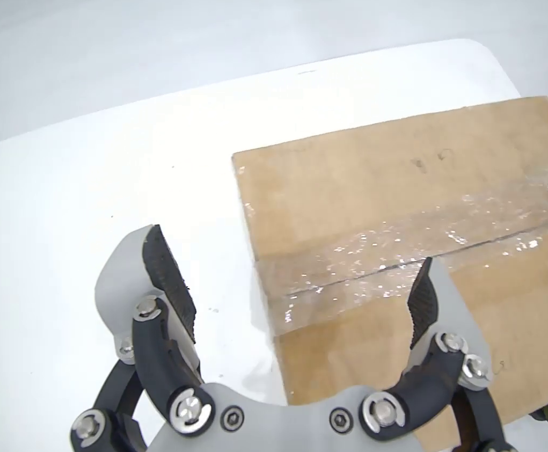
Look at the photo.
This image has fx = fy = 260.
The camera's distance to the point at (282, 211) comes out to 19.5 cm.
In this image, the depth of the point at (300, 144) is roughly 21.4 cm.
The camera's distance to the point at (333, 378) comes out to 15.9 cm.
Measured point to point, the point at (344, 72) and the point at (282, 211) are 36.9 cm apart.
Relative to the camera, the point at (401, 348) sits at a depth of 16.3 cm.
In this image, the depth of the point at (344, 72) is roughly 44.0 cm.
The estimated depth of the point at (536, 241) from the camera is 18.6 cm.
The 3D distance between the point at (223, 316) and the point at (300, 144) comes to 22.9 cm.
